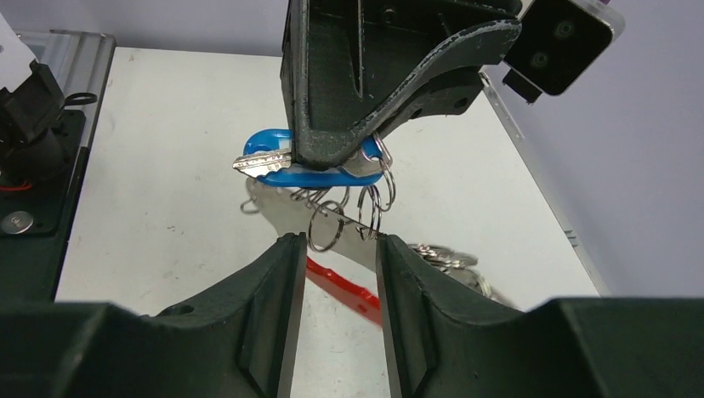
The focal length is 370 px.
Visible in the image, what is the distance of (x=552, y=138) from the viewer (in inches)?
26.72

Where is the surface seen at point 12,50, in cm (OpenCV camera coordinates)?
(-31.8, -13.9, 33.7)

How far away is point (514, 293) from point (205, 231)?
1.395ft

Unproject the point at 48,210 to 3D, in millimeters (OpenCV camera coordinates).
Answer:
(-355, 14, 423)

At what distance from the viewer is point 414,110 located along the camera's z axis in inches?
6.54

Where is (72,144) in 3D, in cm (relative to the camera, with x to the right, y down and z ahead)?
(-37.0, -7.3, 47.8)

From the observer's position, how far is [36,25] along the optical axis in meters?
0.59

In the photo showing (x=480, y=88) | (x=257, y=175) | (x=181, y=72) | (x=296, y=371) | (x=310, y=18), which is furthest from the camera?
(x=181, y=72)

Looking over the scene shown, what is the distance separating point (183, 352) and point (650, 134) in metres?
0.65

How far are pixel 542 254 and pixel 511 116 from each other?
0.33m

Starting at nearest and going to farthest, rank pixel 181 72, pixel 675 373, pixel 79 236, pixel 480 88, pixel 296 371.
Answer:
pixel 675 373, pixel 480 88, pixel 296 371, pixel 79 236, pixel 181 72

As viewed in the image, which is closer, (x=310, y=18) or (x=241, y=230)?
(x=310, y=18)

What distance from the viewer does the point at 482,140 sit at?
691 millimetres

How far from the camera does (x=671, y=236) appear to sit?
0.49 meters

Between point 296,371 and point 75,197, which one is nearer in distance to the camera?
point 296,371

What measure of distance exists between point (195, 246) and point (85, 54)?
0.40m

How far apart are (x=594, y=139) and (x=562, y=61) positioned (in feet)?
1.64

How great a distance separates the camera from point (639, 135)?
1.724 feet

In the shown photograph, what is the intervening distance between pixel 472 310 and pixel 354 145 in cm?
6.4

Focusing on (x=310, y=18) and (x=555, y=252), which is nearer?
(x=310, y=18)

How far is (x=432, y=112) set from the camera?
0.18 m

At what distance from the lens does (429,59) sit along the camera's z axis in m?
0.14

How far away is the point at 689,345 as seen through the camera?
0.105 feet
